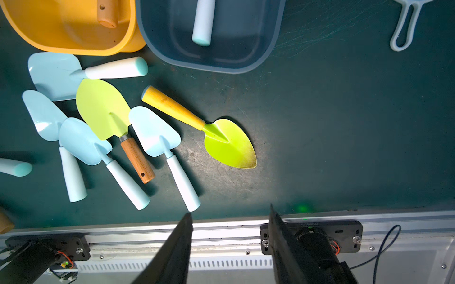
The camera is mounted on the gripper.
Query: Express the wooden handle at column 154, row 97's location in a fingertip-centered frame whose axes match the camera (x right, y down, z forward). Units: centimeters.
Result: (-11.4, -10.2, 14.4)
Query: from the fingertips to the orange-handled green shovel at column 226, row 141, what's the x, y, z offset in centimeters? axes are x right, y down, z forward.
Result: (-0.6, -3.9, 19.0)
